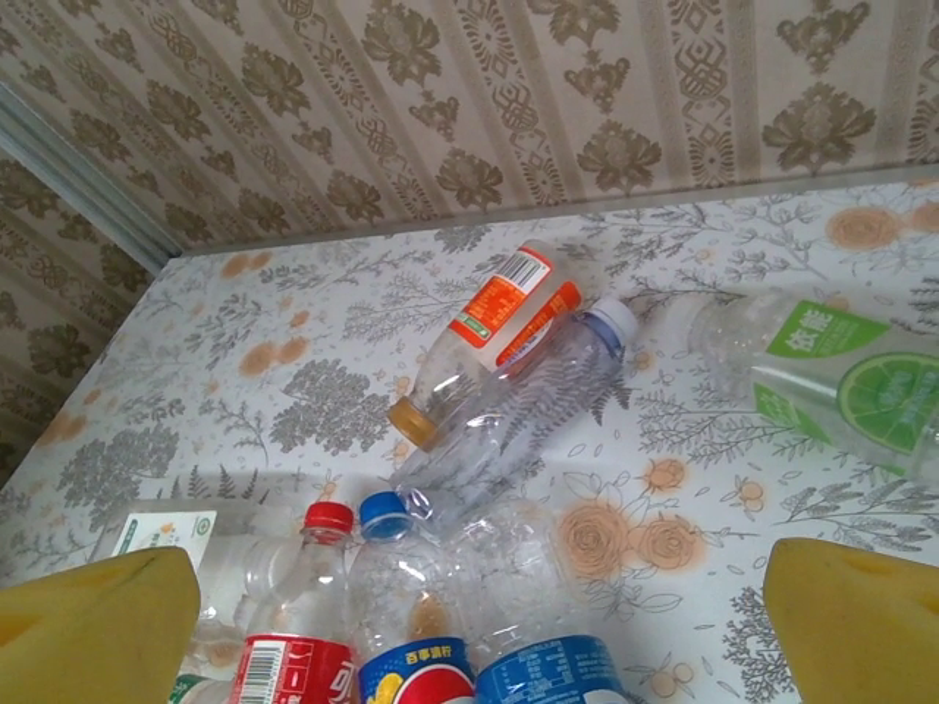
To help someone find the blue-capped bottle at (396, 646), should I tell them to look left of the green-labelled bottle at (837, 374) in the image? yes
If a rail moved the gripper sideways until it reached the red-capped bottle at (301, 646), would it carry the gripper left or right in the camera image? left
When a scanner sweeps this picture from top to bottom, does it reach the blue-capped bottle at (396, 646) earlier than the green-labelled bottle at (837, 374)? no
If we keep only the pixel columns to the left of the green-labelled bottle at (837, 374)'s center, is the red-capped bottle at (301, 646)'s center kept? yes
